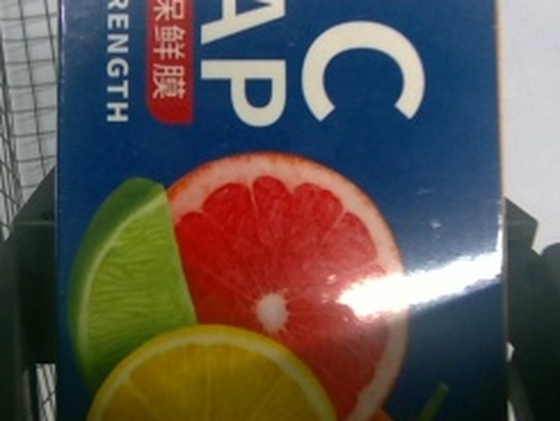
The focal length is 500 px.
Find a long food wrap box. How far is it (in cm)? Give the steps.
Position in the image: (280, 202)
Endpoints: (58, 187), (499, 187)
Span in the image = 499 - 58 = 441 px
True span ≈ 6.1 cm
Distance = focal length * true span / span in the image = 500 * 6.1 / 441 = 6.9 cm
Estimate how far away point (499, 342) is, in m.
0.067
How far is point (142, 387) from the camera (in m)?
0.066
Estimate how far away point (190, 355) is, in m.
0.066
